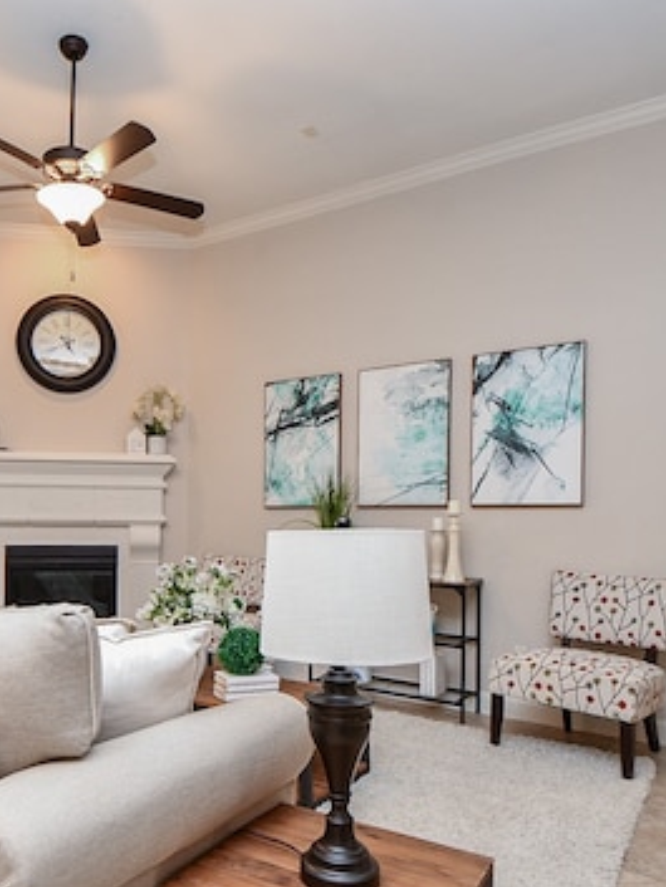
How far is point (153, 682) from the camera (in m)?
1.52
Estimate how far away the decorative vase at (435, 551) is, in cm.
408.2
